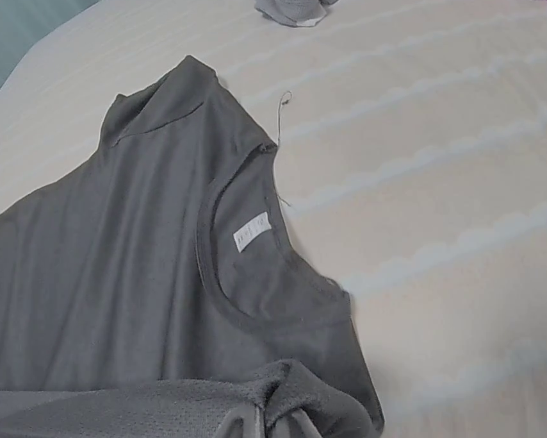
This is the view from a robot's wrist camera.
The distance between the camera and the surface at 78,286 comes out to 27.9 centimetres.
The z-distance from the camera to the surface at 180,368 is 20.5 centimetres.
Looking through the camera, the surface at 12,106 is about 74.7 centimetres away.
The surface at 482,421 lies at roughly 14.3 centimetres from the camera.
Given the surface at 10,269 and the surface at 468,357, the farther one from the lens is the surface at 10,269.
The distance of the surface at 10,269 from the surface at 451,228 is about 46.6 centimetres.
